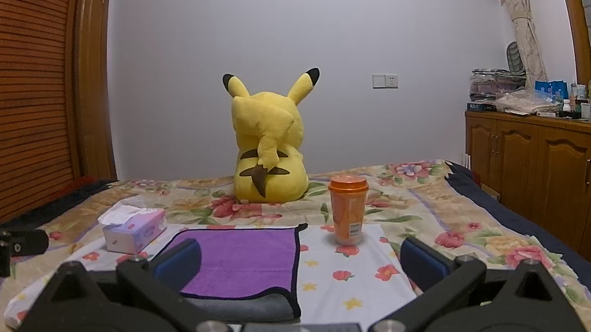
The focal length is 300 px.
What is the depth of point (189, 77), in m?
1.85
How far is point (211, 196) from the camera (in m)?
1.04
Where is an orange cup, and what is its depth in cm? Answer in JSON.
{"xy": [349, 190], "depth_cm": 56.8}
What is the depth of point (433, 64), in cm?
178.9
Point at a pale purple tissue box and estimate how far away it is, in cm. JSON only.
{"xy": [127, 238], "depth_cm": 54.8}
